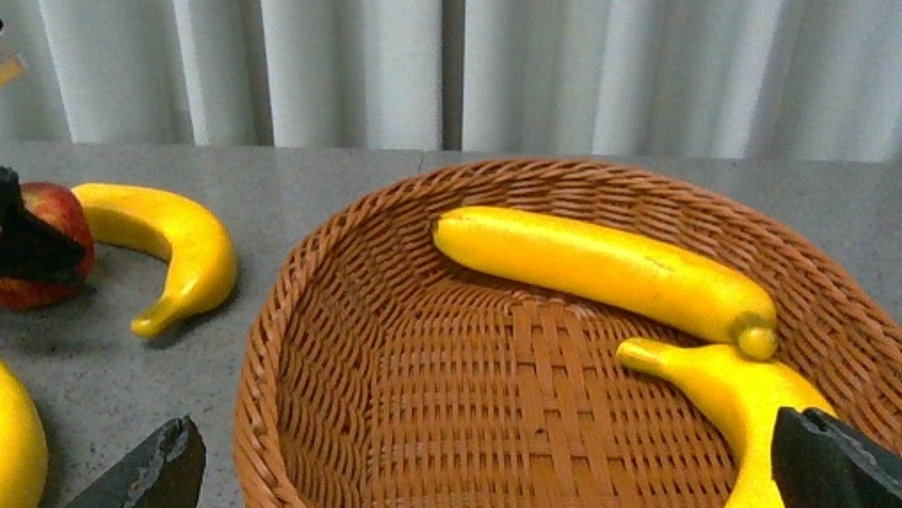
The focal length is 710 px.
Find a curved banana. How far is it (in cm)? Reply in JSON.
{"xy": [654, 279], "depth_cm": 34.8}
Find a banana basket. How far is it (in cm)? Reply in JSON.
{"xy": [485, 501], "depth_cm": 27.6}
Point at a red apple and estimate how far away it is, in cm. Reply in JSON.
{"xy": [50, 201], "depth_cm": 39.7}
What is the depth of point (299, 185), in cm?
56.8
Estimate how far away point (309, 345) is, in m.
0.301
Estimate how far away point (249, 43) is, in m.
0.632
